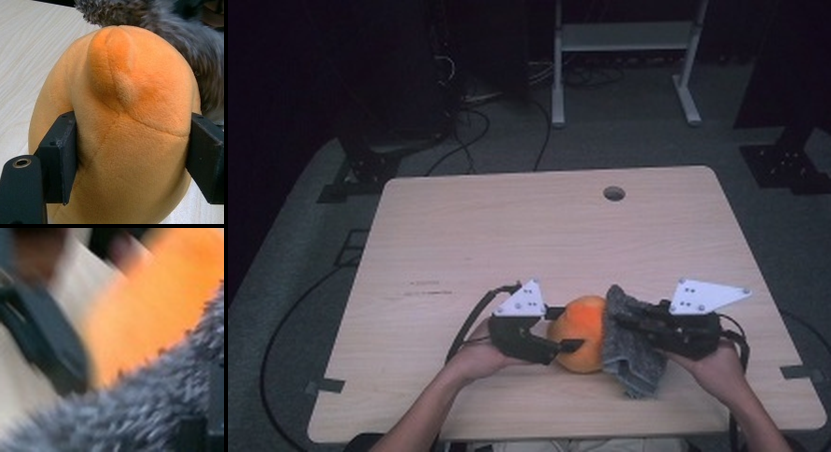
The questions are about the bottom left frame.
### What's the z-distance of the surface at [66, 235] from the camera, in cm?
It's about 24.9 cm away.

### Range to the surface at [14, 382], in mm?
About 314 mm.

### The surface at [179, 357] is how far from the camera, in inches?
About 3.7 in from the camera.

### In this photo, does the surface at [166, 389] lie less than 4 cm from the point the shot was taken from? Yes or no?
no

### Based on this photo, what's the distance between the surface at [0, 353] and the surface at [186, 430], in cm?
26.9 cm

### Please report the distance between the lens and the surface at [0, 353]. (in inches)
Maybe 13.3 in.

